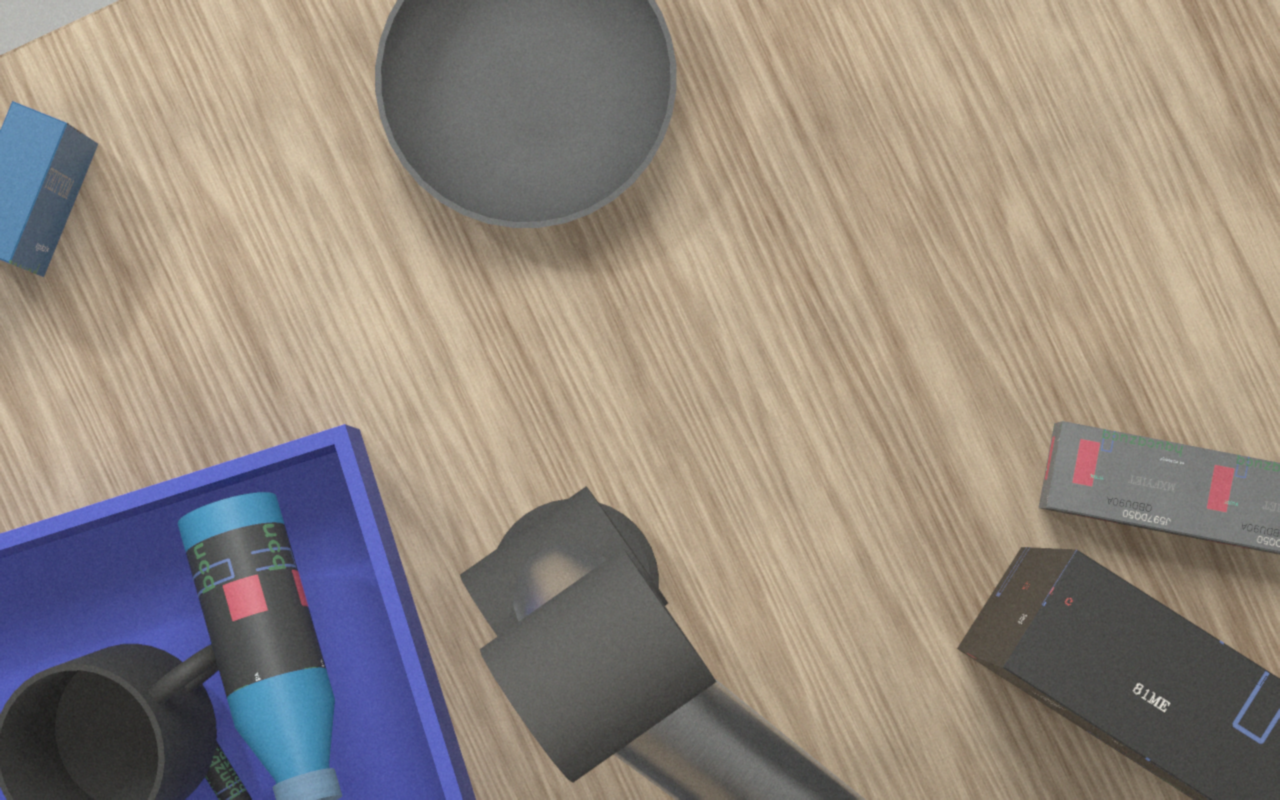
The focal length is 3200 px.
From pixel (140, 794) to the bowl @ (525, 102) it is 0.4 metres.
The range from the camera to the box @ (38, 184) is 1.5 metres.
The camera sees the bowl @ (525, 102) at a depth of 1.6 metres.
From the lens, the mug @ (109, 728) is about 1.6 metres away.
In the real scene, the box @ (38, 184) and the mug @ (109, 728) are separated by 0.3 metres, point to point.
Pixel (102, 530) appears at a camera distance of 1.6 metres.
